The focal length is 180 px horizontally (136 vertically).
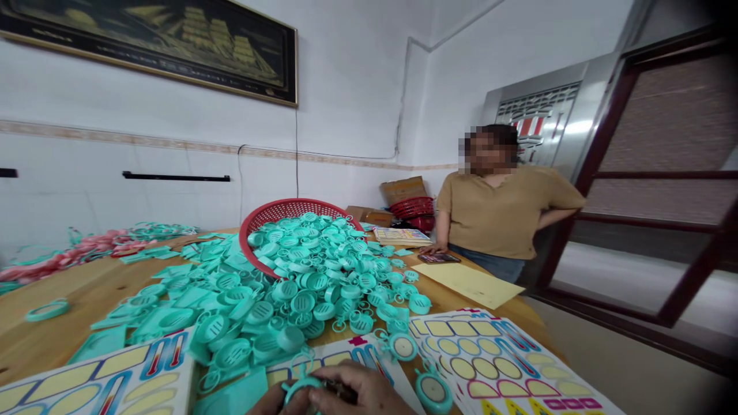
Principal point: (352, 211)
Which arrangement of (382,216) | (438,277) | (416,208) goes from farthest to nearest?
(416,208) → (382,216) → (438,277)

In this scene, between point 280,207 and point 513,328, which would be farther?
point 280,207

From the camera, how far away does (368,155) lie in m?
1.940

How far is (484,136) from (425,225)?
1.355 m

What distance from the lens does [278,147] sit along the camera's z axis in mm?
1496

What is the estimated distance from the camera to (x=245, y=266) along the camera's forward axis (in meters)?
0.530

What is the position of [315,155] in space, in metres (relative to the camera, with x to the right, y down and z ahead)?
(-0.345, -0.699, 1.686)

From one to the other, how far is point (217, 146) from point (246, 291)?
1.429 meters

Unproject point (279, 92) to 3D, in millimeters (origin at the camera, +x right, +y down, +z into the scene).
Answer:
(-542, -1192, 1348)

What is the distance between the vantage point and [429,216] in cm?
198.4

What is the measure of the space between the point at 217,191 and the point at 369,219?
1.270m

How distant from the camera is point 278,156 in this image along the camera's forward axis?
160.7cm

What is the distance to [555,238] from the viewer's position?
1.485 metres

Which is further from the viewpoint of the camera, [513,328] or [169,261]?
[169,261]

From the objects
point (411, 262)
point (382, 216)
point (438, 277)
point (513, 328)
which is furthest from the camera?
point (382, 216)

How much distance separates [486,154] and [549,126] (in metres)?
1.041

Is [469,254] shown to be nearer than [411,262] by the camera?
No

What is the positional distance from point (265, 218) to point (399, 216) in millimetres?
1572

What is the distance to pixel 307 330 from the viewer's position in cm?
35.8

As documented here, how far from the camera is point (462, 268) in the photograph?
676 millimetres

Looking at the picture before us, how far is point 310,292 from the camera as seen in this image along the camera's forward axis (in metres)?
0.401

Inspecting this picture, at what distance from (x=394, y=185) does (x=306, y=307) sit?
5.828ft

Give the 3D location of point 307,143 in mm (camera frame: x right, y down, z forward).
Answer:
(-409, -827, 1632)
